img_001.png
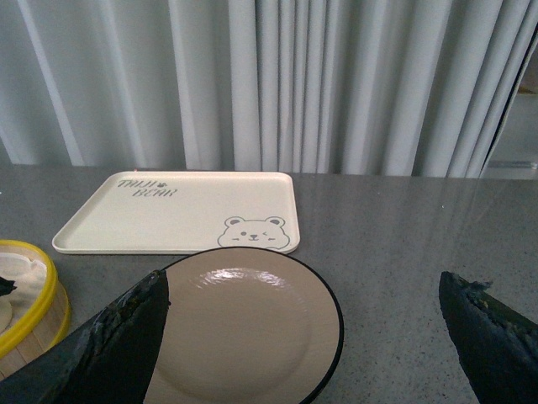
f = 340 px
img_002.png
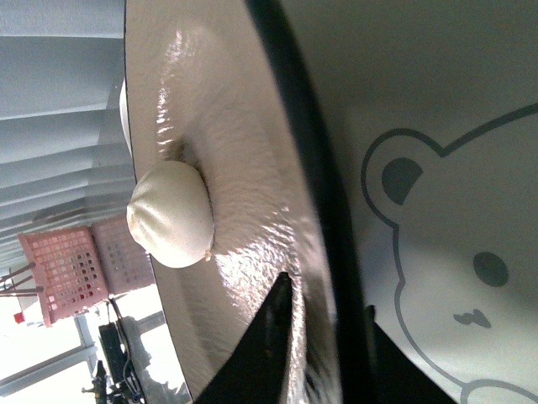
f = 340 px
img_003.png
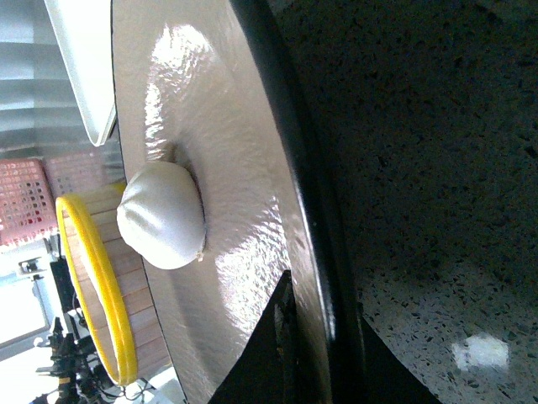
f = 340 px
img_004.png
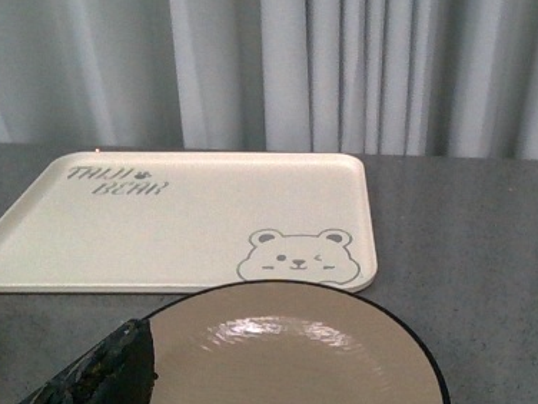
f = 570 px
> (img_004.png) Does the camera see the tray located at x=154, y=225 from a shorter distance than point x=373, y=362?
No.
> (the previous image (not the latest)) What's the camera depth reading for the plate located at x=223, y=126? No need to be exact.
12 cm.
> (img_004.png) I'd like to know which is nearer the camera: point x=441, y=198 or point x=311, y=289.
Point x=311, y=289.
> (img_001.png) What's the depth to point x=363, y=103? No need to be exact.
66 cm.
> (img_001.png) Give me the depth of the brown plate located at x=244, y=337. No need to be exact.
35 cm.
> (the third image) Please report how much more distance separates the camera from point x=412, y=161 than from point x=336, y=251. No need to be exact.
4 cm.
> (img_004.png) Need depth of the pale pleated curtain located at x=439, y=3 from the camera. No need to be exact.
64 cm.
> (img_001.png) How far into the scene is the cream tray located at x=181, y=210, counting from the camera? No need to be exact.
60 cm.
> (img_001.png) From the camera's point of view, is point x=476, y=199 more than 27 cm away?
Yes.
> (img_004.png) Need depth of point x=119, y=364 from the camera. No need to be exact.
9 cm.
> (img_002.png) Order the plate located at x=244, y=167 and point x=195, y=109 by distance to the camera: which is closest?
The plate located at x=244, y=167.
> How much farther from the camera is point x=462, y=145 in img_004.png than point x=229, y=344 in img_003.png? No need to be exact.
56 cm.
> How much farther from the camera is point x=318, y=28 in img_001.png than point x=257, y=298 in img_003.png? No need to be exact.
44 cm.
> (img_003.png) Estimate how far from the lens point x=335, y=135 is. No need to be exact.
12 cm.
